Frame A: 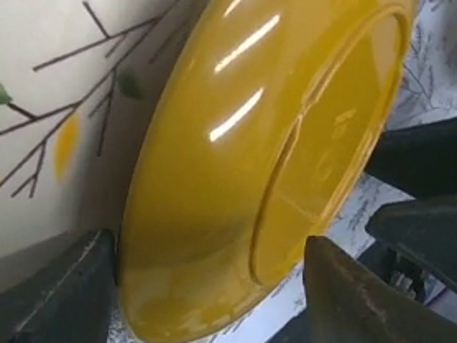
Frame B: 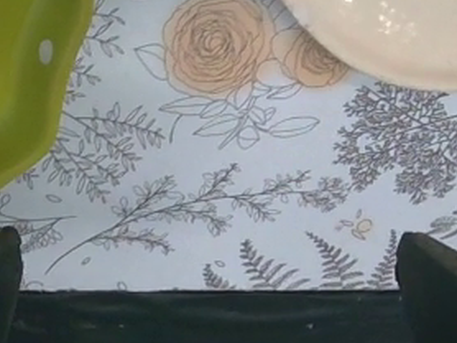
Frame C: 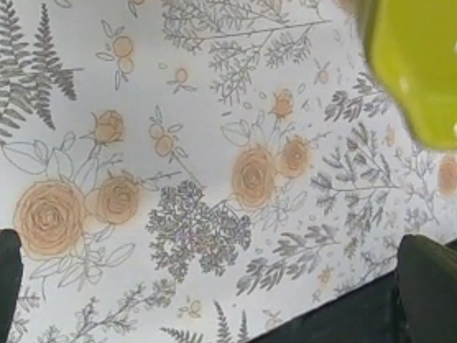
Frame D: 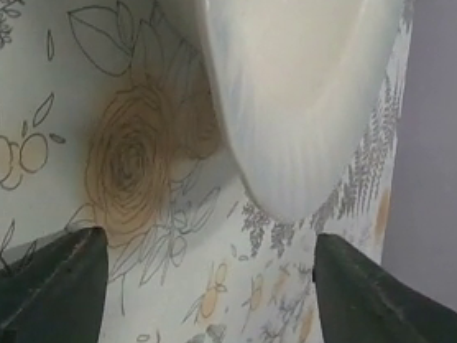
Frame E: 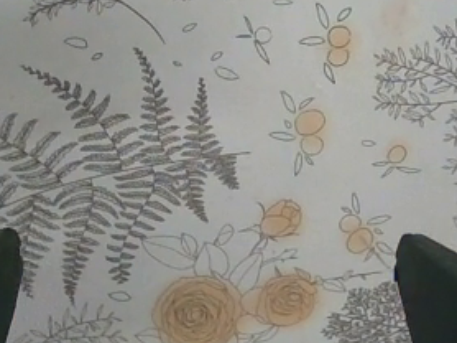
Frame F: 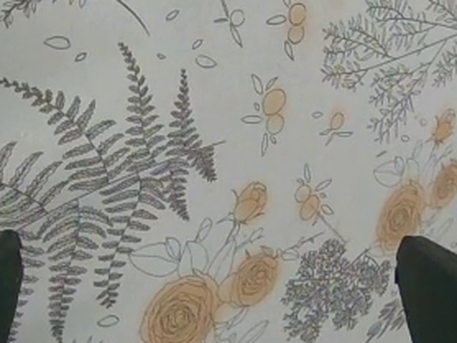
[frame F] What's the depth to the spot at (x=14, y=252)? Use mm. 145 millimeters
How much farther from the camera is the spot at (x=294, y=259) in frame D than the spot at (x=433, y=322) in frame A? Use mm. 216 millimeters
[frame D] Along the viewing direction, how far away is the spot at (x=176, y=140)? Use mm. 182 millimeters
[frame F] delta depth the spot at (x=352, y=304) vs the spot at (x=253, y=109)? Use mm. 91 millimeters
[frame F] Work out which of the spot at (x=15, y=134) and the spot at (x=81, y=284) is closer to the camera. The spot at (x=15, y=134)
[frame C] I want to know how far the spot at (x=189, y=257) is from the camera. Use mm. 390 millimeters
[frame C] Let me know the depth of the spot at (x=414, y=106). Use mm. 227 millimeters
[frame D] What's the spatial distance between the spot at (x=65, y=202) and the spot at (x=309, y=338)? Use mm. 250 millimeters
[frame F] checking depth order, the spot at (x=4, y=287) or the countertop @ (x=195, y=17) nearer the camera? The spot at (x=4, y=287)
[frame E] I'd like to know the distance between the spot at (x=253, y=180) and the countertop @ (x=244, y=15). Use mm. 68 millimeters
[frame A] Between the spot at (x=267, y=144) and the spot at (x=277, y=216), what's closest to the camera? The spot at (x=267, y=144)
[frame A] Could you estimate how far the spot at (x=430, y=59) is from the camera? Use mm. 311 millimeters
